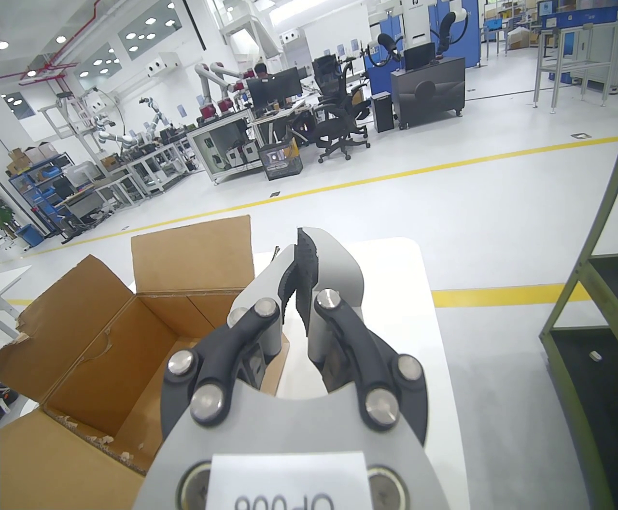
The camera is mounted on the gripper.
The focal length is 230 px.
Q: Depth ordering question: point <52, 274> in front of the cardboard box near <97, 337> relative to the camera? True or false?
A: False
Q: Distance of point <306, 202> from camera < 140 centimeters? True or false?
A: False
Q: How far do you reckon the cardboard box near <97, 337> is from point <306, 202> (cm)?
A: 208.1 centimeters
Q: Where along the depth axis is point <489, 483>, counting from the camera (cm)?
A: 59.0 centimeters
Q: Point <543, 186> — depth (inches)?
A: 56.7 inches
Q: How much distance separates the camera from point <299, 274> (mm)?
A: 120 millimeters
